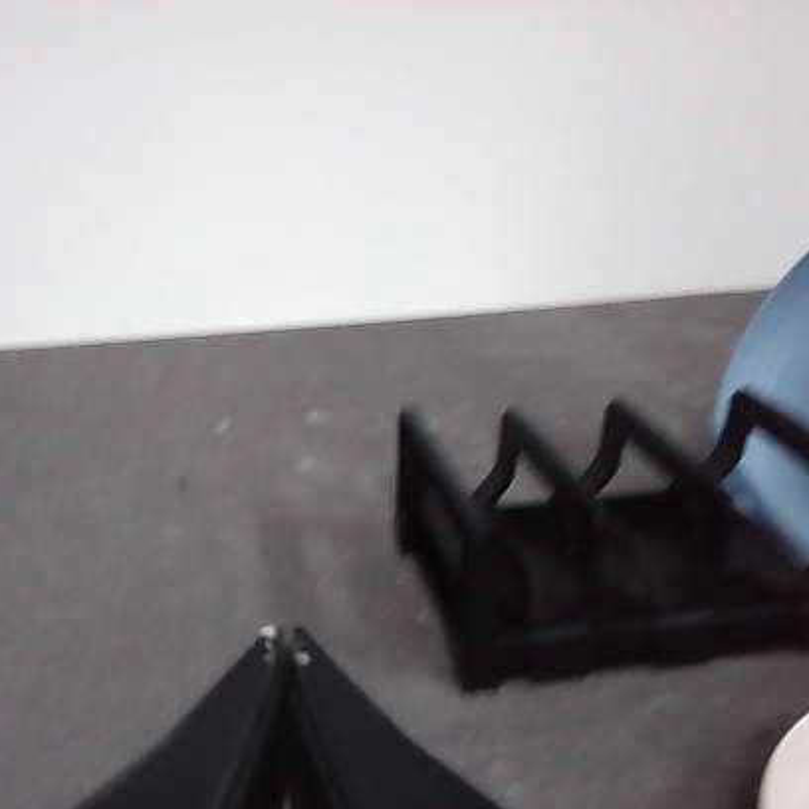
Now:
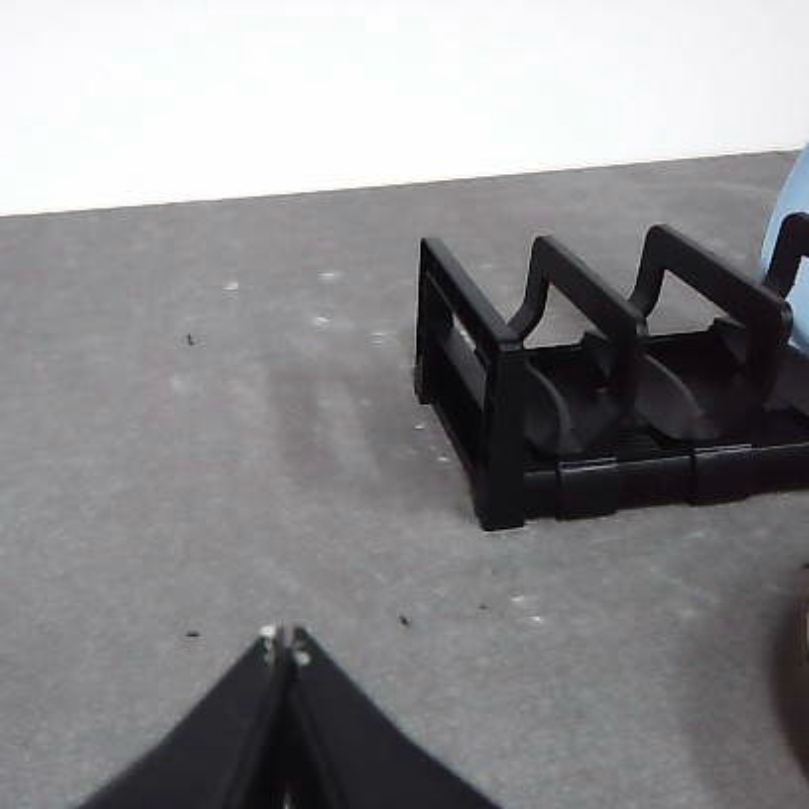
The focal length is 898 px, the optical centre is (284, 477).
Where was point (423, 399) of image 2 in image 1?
[404, 552]
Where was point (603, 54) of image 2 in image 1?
[569, 206]
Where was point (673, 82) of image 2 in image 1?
[634, 230]
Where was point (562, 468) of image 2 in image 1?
[533, 633]
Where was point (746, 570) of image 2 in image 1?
[708, 736]
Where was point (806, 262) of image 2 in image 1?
[757, 433]
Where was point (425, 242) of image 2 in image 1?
[404, 417]
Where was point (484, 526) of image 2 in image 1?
[464, 686]
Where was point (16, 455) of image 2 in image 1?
[18, 607]
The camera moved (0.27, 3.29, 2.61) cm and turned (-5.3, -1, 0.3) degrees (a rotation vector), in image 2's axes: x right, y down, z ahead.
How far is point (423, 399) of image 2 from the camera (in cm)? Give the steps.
In image 1: (404, 552)
Lens distortion: small
With the camera's turn undone = (404, 552) rotated by (5.3, 1, -0.3) degrees = (420, 468)
Parallax in y = 468 - 399 = 69 px
Pixels from centre = 468 - 477 = -9 px
Depth = (focal length · move down - pixels from centre · move ahead) / parallax = (898 · 3.29 - (-9) · 2.61) / 69 = (2954.42 - (-23.49)) / 69 = 2977.91 / 69 = 43.2 cm
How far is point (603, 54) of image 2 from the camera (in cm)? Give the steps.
In image 1: (569, 206)
Lens distortion: small
With the camera's turn undone = (569, 206) rotated by (5.3, 1, -0.3) degrees = (595, 109)
Parallax in y = 109 - 54 = 55 px
Pixels from centre = 109 - 477 = -368 px
Depth = (focal length · move down - pixels from centre · move ahead) / parallax = (898 · 3.29 - (-368) · 2.61) / 55 = (2954.42 - (-960.48)) / 55 = 3914.9 / 55 = 71.2 cm
